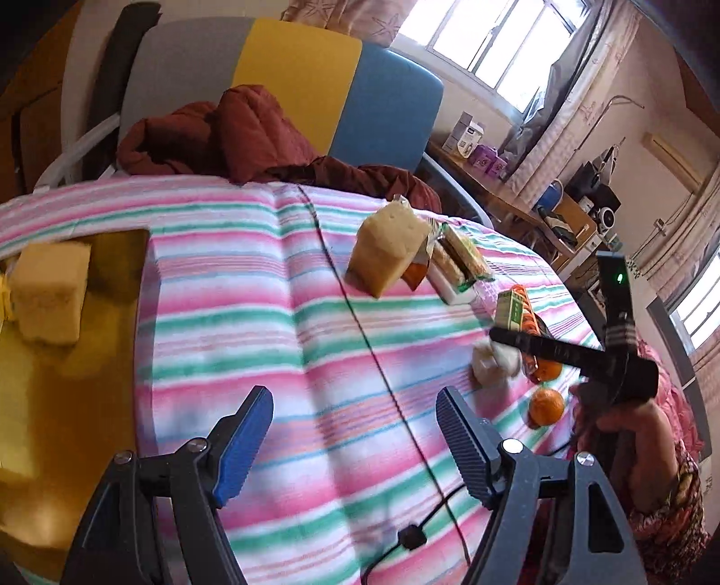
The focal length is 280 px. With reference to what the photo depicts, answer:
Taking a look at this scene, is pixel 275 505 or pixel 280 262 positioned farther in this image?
pixel 280 262

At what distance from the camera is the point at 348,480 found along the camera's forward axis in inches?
6.87

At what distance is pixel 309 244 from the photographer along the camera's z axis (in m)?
0.317

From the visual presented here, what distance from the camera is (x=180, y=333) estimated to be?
19.4 centimetres

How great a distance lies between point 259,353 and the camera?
213mm

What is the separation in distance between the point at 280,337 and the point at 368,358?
0.081 m

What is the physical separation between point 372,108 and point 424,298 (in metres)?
0.786

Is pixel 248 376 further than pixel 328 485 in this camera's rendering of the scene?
Yes

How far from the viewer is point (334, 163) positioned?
1.630 feet

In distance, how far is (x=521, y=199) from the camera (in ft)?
4.385

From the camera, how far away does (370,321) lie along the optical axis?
27.8cm

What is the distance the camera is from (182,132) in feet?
1.030

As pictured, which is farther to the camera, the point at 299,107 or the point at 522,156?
the point at 522,156

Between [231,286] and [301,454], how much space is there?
160 mm

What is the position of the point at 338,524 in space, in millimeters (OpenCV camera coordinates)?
(-10, 148, 151)

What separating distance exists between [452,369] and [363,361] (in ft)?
0.348

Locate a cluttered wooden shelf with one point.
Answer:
(495,189)

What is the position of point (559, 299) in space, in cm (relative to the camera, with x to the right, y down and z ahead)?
(55.5, -3.6, 59.4)
